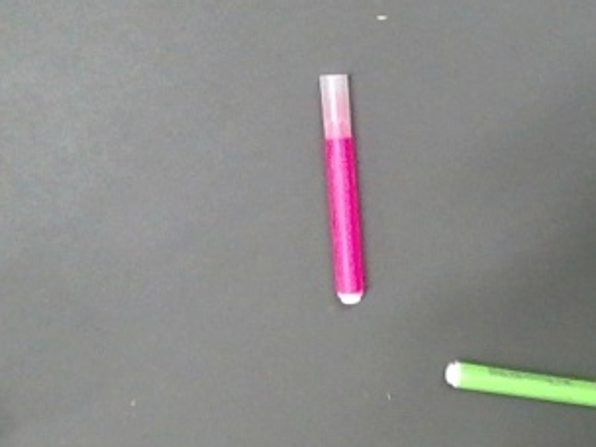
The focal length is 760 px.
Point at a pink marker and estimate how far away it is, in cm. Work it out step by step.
Pixel: (338, 116)
Edges: (333, 74), (351, 303)
Size in pixels = √((351 − 333)² + (303 − 74)²) = 230 px
Physical size ≈ 13.3 cm
Distance from the camera = focal length × physical size / size in pixels = 760 × 13.3 / 230 = 43.9 cm
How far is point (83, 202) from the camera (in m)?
0.44
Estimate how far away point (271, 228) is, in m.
0.45
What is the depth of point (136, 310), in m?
0.46
